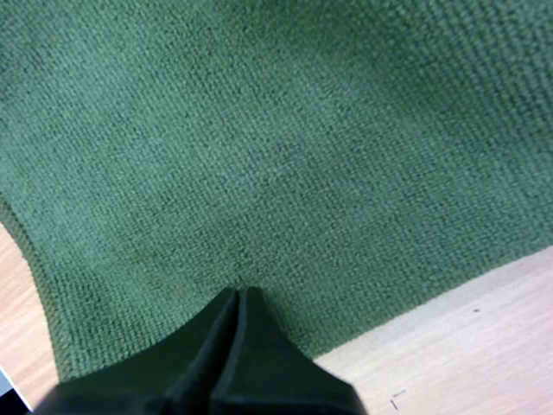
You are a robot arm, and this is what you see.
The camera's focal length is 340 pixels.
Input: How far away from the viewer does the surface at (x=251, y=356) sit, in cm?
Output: It's about 6.7 centimetres away.
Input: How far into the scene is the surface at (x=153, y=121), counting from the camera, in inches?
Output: 4.6 inches, roughly.
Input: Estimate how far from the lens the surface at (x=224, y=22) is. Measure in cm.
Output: The surface at (x=224, y=22) sits about 10.9 centimetres away.
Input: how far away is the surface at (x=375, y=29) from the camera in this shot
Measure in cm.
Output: About 9.7 centimetres from the camera.
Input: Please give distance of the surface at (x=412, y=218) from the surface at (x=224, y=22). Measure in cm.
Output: Around 8.8 centimetres, point to point.
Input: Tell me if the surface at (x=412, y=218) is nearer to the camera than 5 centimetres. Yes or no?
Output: no
